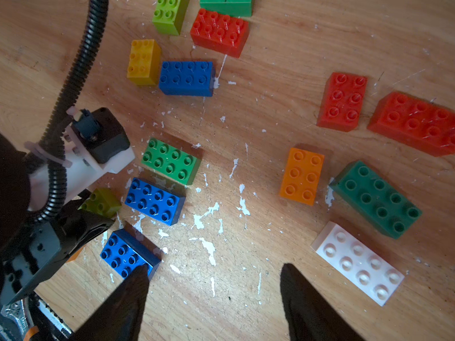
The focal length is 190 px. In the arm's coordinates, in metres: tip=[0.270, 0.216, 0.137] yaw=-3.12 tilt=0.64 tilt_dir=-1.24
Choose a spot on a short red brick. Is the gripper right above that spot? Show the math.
Short red brick: pixel (342, 102)
Going straight down, the gripper lands at: (241, 232)
Error right in the picture ≈ 0.104 m
Error up in the picture ≈ 0.125 m
Picture right, in the arm's axes = (cos(yaw), sin(yaw)) = (cos(-3.12), sin(-3.12)) = (-1.000, -0.022)
Picture up, in the arm's axes = (-sin(yaw), cos(yaw)) = (0.022, -1.000)
Move = error right × picture right + error up × picture up = 0.104 × (-1.000, -0.022) + 0.125 × (0.022, -1.000) = (-0.101, -0.127) m
Target = tip + move = (0.270, 0.216) + (-0.101, -0.127) = (0.169, 0.089) m
Length of the move = √((-0.101)² + (-0.127)²) = 0.162 m
Lined up (within 0.02 m)? 0.162 ≥ 0.02, so no
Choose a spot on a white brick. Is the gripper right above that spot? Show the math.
White brick: pixel (358, 262)
Going straight down, the gripper lands at: (241, 232)
Error right in the picture ≈ 0.106 m
Error up in the picture ≈ -0.016 m
Picture right, in the arm's axes = (cos(yaw), sin(yaw)) = (cos(-3.12), sin(-3.12)) = (-1.000, -0.022)
Picture up, in the arm's axes = (-sin(yaw), cos(yaw)) = (0.022, -1.000)
Move = error right × picture right + error up × picture up = 0.106 × (-1.000, -0.022) + (-0.016) × (0.022, -1.000) = (-0.106, 0.014) m
Target = tip + move = (0.270, 0.216) + (-0.106, 0.014) = (0.164, 0.230) m
Length of the move = √((-0.106)² + 0.014²) = 0.107 m
Lined up (within 0.02 m)? 0.107 ≥ 0.02, so no
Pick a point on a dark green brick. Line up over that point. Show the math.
Dark green brick: pixel (376, 199)
Going straight down, the gripper lands at: (241, 232)
Error right in the picture ≈ 0.124 m
Error up in the picture ≈ 0.036 m
Picture right, in the arm's axes = (cos(yaw), sin(yaw)) = (cos(-3.12), sin(-3.12)) = (-1.000, -0.022)
Picture up, in the arm's axes = (-sin(yaw), cos(yaw)) = (0.022, -1.000)
Move = error right × picture right + error up × picture up = 0.124 × (-1.000, -0.022) + 0.036 × (0.022, -1.000) = (-0.123, -0.039) m
Target = tip + move = (0.270, 0.216) + (-0.123, -0.039) = (0.147, 0.177) m
Length of the move = √((-0.123)² + (-0.039)²) = 0.129 m
Lined up already (within 0.02 m)? 0.129 ≥ 0.02, so no
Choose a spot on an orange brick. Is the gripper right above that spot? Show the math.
Orange brick: pixel (303, 175)
Going straight down, the gripper lands at: (241, 232)
Error right in the picture ≈ 0.063 m
Error up in the picture ≈ 0.058 m
Picture right, in the arm's axes = (cos(yaw), sin(yaw)) = (cos(-3.12), sin(-3.12)) = (-1.000, -0.022)
Picture up, in the arm's axes = (-sin(yaw), cos(yaw)) = (0.022, -1.000)
Move = error right × picture right + error up × picture up = 0.063 × (-1.000, -0.022) + 0.058 × (0.022, -1.000) = (-0.062, -0.059) m
Target = tip + move = (0.270, 0.216) + (-0.062, -0.059) = (0.208, 0.157) m
Length of the move = √((-0.062)² + (-0.059)²) = 0.086 m
Lined up (within 0.02 m)? 0.086 ≥ 0.02, so no
